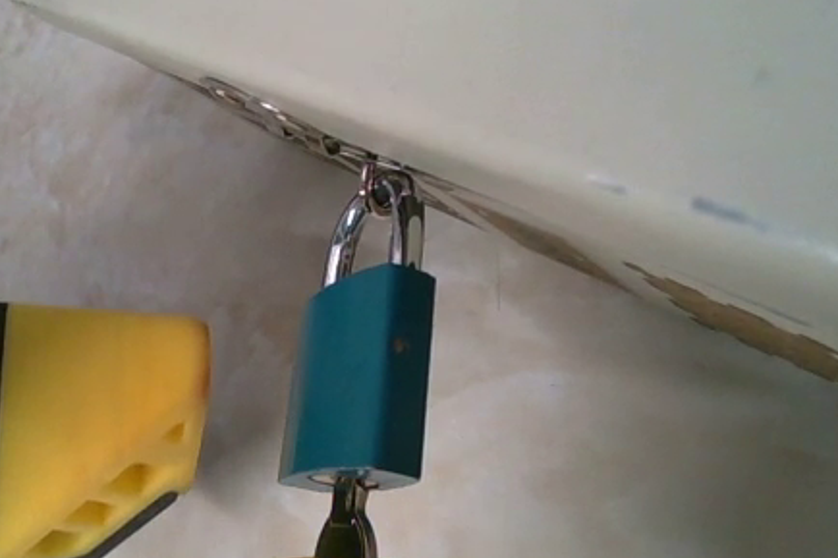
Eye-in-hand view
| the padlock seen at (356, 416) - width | 1.6 cm |
